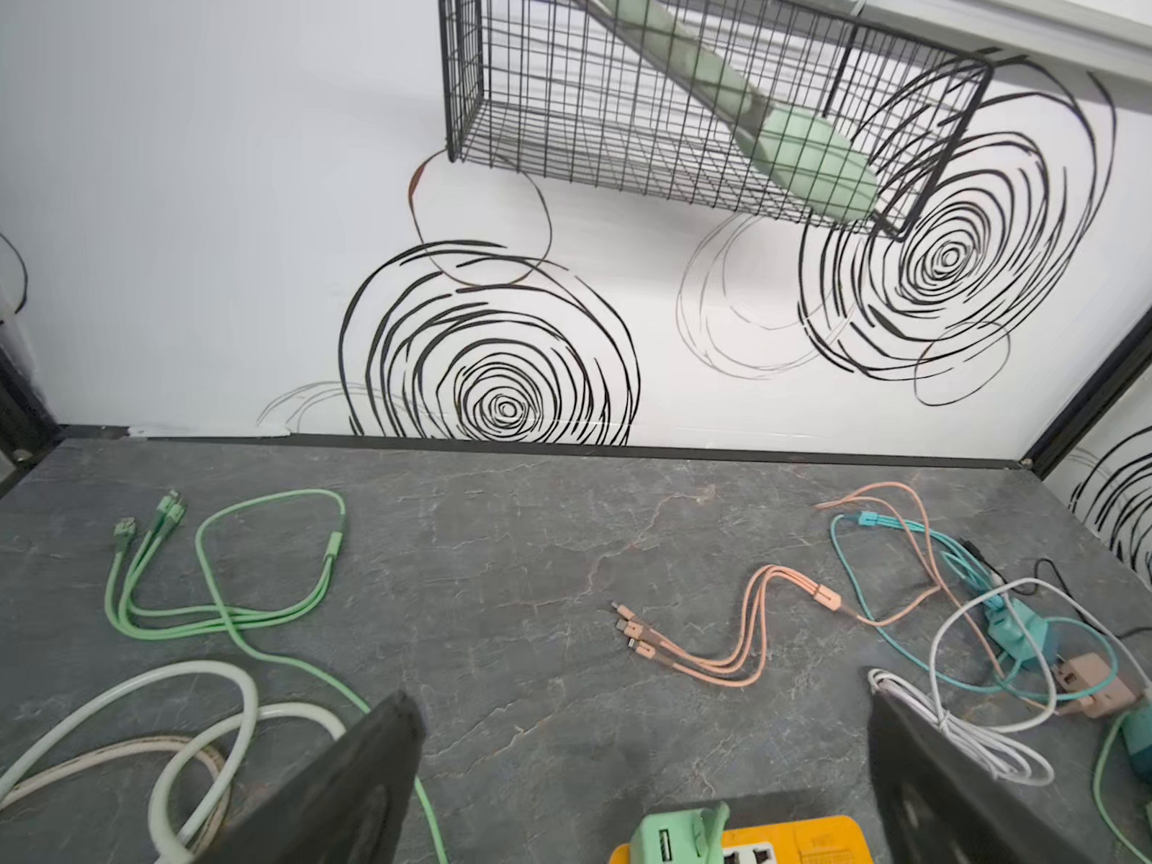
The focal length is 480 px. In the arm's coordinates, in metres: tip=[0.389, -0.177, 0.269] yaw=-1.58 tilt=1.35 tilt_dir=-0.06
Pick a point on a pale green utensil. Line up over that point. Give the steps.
Pale green utensil: at (801, 150)
Where the gripper would land: below the picture
Gap right in the picture ≈ 0.076 m
Gap up in the picture ≈ 0.243 m
Picture right, in the arm's axes = (cos(yaw), sin(yaw)) = (cos(-1.58), sin(-1.58)) = (-0.009, -1.000)
Picture up, in the arm's axes = (-sin(yaw), cos(yaw)) = (1.000, -0.009)
Move = gap right × picture right + gap up × picture up = 0.076 × (-0.009, -1.000) + 0.243 × (1.000, -0.009) = (0.242, -0.078) m
Target = tip + move = (0.389, -0.177) + (0.242, -0.078) = (0.631, -0.255) m
Distance to move = √(0.242² + (-0.078)²) = 0.254 m
Already lined up (within 0.02 m)? 0.254 ≥ 0.02, so no
